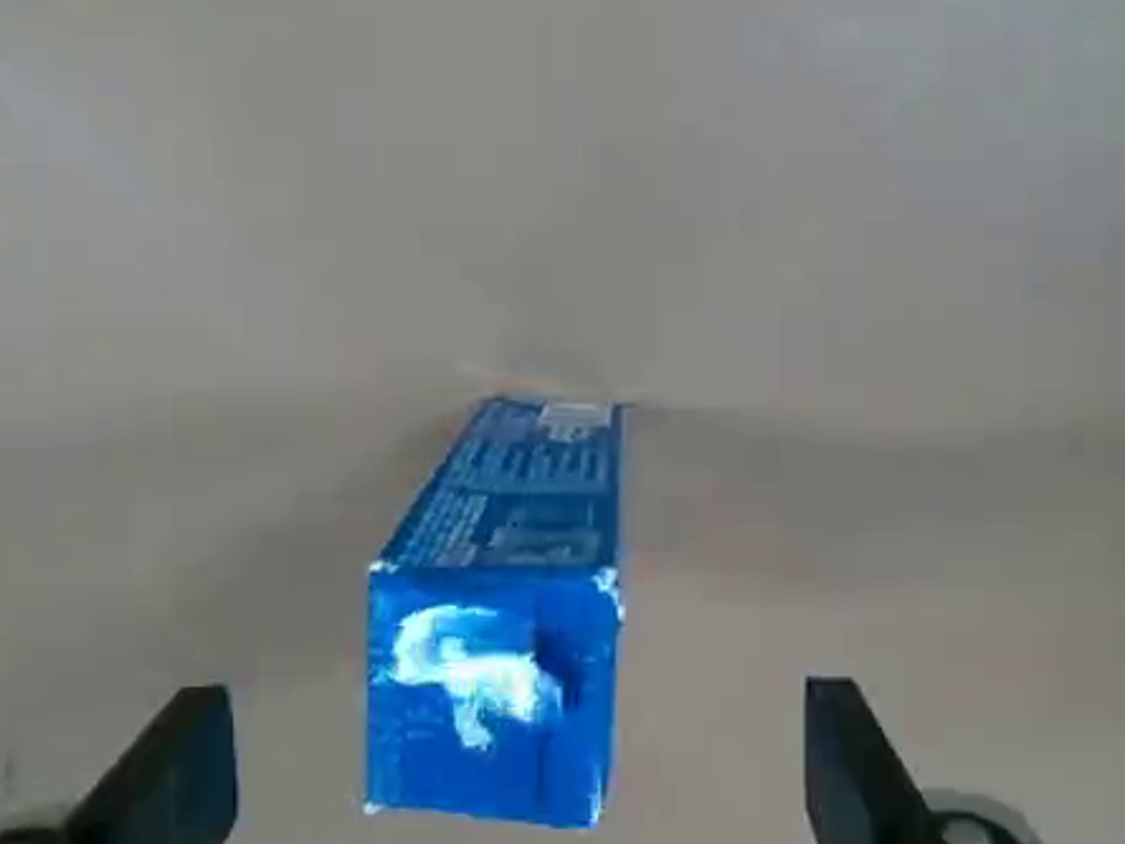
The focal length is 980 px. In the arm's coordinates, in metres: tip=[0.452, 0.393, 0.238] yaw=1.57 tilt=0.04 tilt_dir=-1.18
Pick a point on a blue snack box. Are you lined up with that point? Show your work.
Blue snack box: pixel (500, 619)
Spot straight below the gripper: (558, 531)
Error right in the image ≈ -0.012 m
Error up in the image ≈ -0.012 m
Image right, in the arm's axes = (cos(yaw), sin(yaw)) = (cos(1.57), sin(1.57)) = (0.001, 1.000)
Image up, in the arm's axes = (-sin(yaw), cos(yaw)) = (-1.000, 0.001)
Move = error right × image right + error up × image up = -0.012 × (0.001, 1.000) + (-0.012) × (-1.000, 0.001) = (0.012, -0.012) m
New position = tip + move = (0.452, 0.393) + (0.012, -0.012) = (0.464, 0.381) m
Distance to move = √(0.012² + (-0.012)²) = 0.017 m
Lined up (within 0.02 m)? 0.017 < 0.02, so yes
